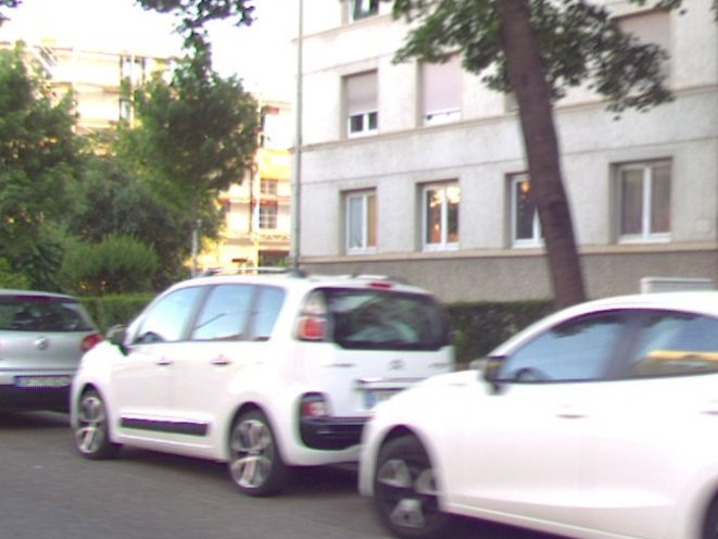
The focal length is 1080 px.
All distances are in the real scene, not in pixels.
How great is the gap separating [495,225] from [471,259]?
3.36 ft

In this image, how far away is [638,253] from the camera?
837 inches

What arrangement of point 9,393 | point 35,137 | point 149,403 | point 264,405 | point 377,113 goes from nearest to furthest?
point 264,405 → point 149,403 → point 9,393 → point 35,137 → point 377,113

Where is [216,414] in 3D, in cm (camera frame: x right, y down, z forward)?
(-101, 105, 849)

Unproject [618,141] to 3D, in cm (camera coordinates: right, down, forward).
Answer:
(533, -257, 2180)

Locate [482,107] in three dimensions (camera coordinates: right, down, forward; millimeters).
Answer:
(2913, -3670, 25180)

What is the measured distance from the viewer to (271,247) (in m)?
70.4

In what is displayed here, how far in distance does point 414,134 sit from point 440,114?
0.84 metres

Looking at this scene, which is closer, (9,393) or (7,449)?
(7,449)

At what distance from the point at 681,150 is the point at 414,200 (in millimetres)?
8278

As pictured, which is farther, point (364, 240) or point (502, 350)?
point (364, 240)

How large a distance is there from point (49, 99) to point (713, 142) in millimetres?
15798

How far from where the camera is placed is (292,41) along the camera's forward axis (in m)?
31.5

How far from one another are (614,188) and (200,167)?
27.1ft

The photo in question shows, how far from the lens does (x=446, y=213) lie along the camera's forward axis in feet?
87.0

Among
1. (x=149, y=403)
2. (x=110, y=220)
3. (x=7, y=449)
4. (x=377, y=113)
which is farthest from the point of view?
(x=110, y=220)

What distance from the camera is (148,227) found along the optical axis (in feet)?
169

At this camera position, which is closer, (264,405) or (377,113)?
(264,405)

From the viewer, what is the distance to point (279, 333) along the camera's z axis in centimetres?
811

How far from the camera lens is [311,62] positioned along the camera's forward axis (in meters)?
30.8

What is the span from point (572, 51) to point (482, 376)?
11.7 meters

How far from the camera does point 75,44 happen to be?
68384mm

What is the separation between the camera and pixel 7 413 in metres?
12.2
